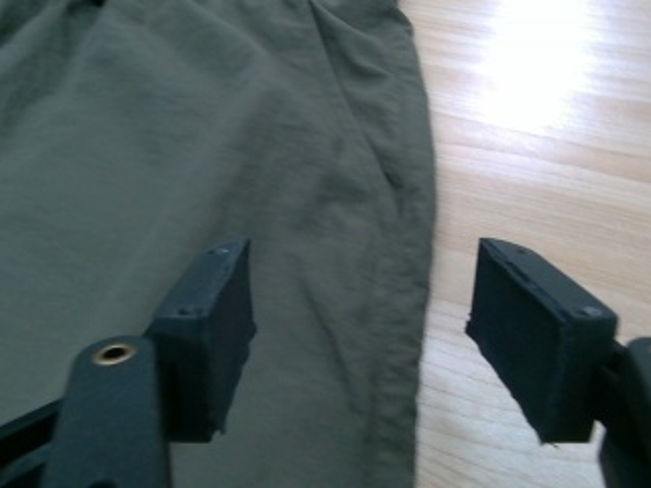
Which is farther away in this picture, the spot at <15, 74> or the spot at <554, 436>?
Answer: The spot at <15, 74>.
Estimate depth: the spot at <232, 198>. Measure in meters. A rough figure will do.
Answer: 0.17 meters.
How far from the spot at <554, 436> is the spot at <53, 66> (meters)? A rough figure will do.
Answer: 0.27 meters.
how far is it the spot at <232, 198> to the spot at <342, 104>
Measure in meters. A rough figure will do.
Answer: 0.07 meters.
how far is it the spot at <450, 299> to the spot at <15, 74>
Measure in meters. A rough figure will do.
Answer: 0.24 meters.
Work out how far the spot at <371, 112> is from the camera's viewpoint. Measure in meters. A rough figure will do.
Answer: 0.20 meters.
